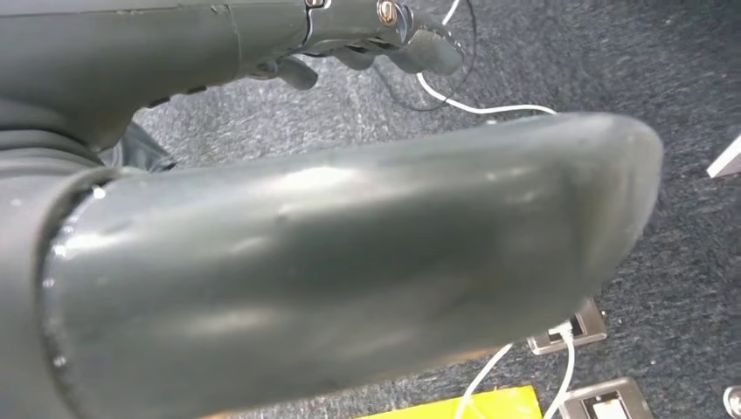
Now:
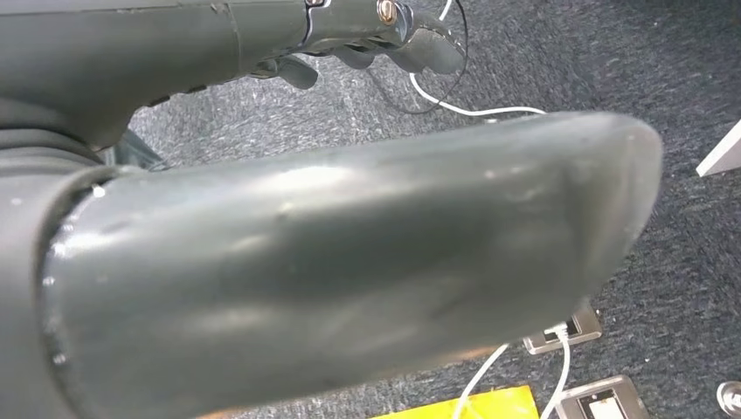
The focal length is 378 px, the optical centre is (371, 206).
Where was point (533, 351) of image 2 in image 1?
[537, 351]
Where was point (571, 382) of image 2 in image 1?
[575, 383]
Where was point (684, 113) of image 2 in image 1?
[696, 112]
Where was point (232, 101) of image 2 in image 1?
[239, 97]
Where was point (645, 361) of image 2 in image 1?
[651, 364]
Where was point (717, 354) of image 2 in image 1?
[725, 358]
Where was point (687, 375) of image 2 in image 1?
[693, 379]
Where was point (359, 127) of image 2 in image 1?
[365, 123]
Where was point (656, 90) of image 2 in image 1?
[667, 89]
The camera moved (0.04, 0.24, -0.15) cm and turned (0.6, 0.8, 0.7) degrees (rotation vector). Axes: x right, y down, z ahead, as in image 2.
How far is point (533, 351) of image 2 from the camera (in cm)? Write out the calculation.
Same point in image 1: (537, 351)
Lens distortion: small
Corrected for the turn = (537, 351) rotated by (-0.6, -0.8, -0.7) degrees = (533, 353)
Parallax in y = 353 - 351 = 2 px, too small to triangulate
Estimated depth: about 52.7 cm
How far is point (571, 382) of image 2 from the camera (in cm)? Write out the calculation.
Same point in image 1: (575, 383)
Lens distortion: small
Corrected for the turn = (575, 383) rotated by (-0.6, -0.8, -0.7) degrees = (571, 384)
Parallax in y = 384 - 382 = 2 px, too small to triangulate
Estimated depth: about 50.3 cm
